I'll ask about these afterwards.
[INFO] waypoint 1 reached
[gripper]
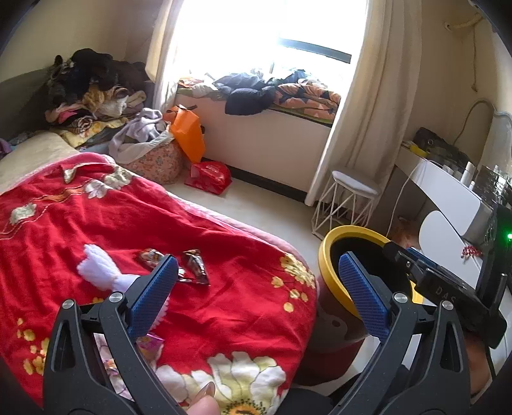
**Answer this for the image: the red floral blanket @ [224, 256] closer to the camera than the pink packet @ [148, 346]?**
No

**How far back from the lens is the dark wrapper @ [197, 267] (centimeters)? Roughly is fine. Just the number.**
27

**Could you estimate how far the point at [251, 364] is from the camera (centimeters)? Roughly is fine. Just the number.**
17

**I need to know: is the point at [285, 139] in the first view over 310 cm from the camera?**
No

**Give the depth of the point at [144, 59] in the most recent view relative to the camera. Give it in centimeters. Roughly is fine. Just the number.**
136

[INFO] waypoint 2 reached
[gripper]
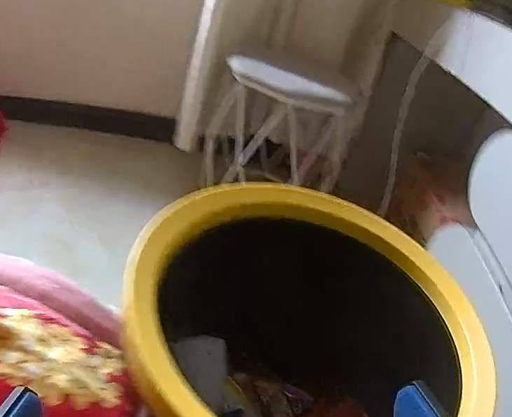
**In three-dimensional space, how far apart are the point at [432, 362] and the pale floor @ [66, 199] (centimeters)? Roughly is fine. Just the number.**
105

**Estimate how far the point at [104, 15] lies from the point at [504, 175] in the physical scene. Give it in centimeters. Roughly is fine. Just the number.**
117

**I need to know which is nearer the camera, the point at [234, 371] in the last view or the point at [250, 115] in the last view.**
point at [234, 371] in the last view

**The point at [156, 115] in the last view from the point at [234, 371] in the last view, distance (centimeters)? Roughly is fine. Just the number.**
114

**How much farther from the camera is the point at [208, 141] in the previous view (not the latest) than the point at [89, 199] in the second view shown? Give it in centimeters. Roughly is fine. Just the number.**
49

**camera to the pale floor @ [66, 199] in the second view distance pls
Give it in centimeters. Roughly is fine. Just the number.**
112

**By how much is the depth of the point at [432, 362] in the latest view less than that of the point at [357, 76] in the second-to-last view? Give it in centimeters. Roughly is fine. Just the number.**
54

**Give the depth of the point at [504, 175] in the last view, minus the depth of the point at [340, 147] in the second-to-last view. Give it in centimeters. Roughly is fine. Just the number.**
-52

